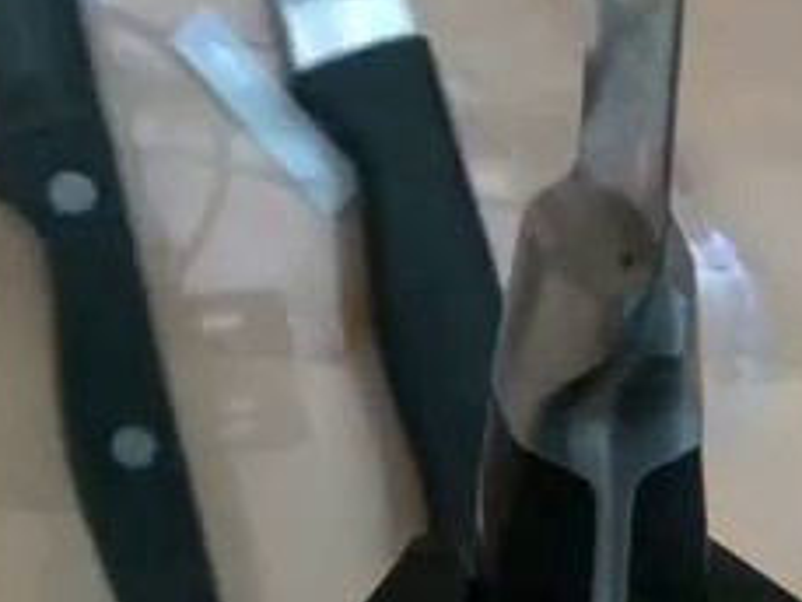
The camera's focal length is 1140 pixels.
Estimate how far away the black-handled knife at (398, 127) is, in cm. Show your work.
Physical span ≈ 1.9 cm
Endpoints: (337, 146), (451, 112)
Span in pixels = sqrt((451 - 337)^2 + (146 - 112)^2) = 119 px
Distance = focal length * physical span / span in pixels = 1140 * 1.9 / 119 = 18.2 cm
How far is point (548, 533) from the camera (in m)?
0.079
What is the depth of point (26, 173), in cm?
15.9
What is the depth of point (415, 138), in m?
0.182
